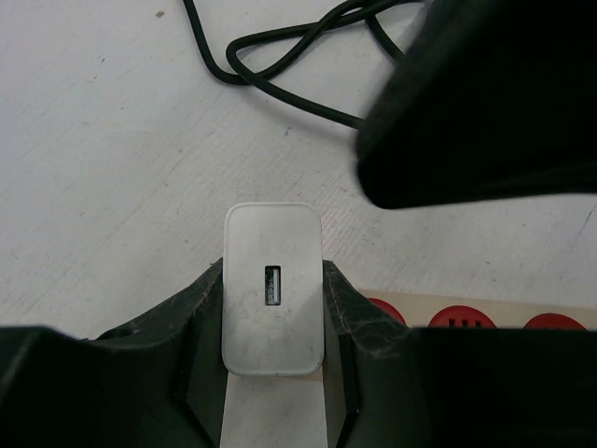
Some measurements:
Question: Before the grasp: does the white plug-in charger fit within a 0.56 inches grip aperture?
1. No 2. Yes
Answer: 1

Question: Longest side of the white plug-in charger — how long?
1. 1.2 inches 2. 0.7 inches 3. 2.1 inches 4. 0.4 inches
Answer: 3

